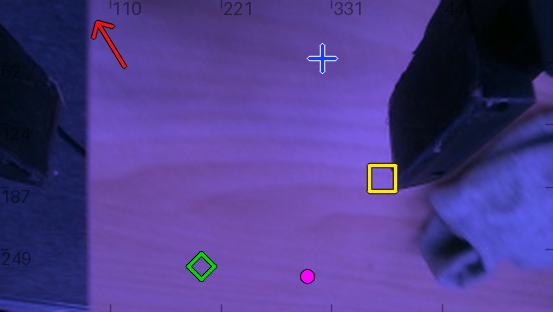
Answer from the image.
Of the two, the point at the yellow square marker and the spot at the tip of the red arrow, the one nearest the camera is the spot at the tip of the red arrow.
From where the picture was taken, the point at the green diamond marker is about 195 mm away.
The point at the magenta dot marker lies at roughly 204 mm from the camera.
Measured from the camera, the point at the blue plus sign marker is 142 mm away.
